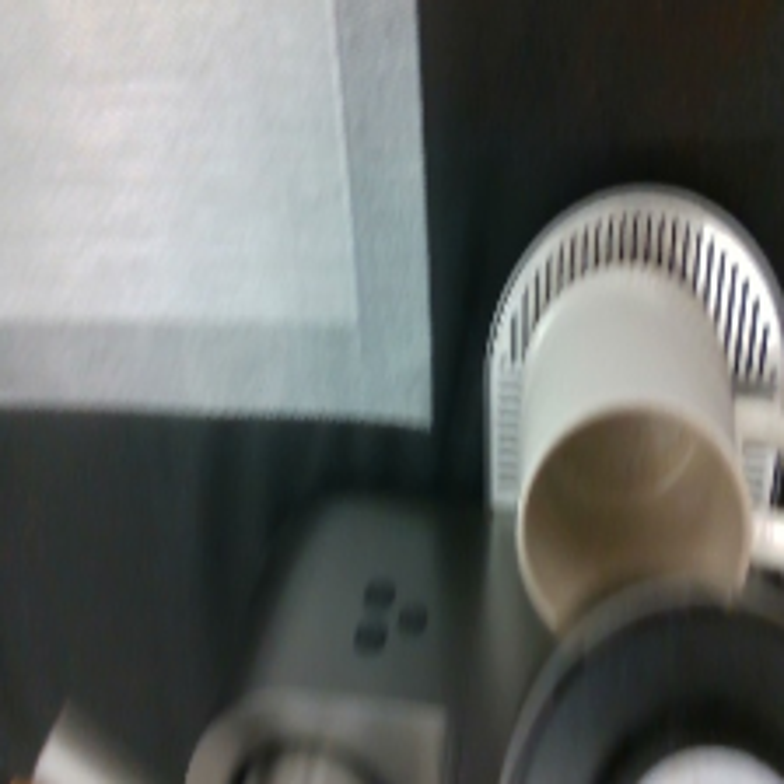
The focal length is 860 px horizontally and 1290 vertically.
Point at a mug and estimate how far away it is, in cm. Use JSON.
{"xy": [631, 432], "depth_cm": 43.9}
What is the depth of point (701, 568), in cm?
38.7
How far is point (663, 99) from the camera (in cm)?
40.8
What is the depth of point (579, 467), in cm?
44.7
